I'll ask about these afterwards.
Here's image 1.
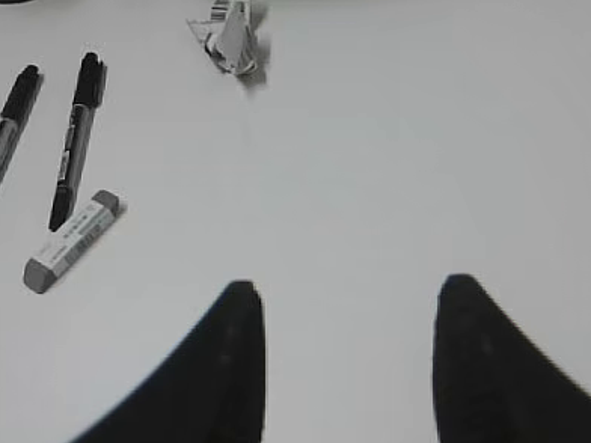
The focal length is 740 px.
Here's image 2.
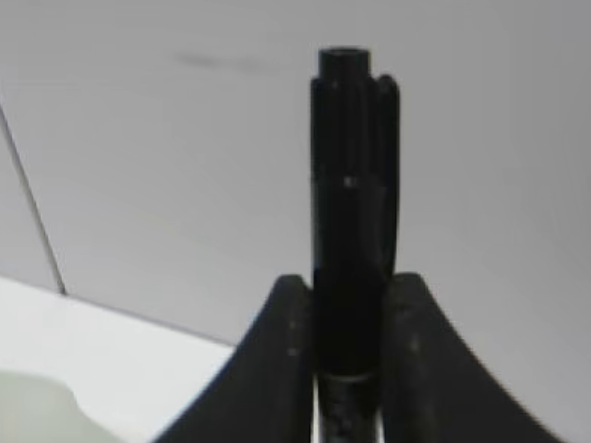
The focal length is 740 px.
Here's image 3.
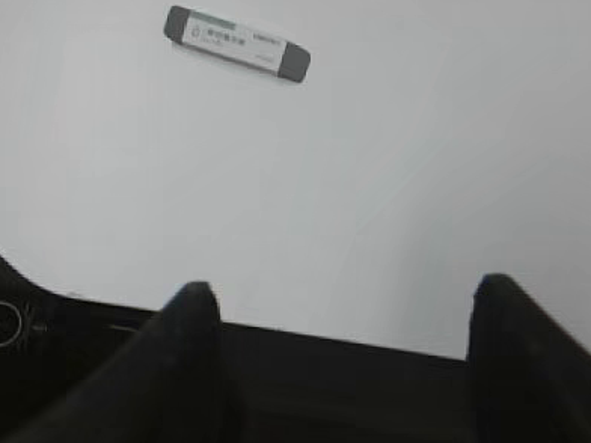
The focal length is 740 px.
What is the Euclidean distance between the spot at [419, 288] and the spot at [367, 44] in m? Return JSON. {"answer_m": 0.112}
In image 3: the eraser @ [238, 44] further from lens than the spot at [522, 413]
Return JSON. {"answer": true}
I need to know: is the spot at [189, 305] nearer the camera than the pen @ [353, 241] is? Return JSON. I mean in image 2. {"answer": false}
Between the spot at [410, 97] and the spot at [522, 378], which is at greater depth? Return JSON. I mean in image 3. {"answer": "spot at [410, 97]"}
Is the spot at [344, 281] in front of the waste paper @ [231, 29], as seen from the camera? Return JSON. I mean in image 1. {"answer": true}
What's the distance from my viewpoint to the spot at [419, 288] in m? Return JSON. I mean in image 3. {"answer_m": 0.327}
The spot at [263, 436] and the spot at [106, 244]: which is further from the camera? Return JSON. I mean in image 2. {"answer": "spot at [106, 244]"}
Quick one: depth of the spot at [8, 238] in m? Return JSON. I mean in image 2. {"answer_m": 0.592}
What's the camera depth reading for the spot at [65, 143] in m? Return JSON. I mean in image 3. {"answer_m": 0.325}
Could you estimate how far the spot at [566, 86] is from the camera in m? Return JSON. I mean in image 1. {"answer_m": 0.421}
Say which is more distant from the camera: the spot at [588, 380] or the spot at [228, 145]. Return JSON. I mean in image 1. {"answer": "spot at [228, 145]"}
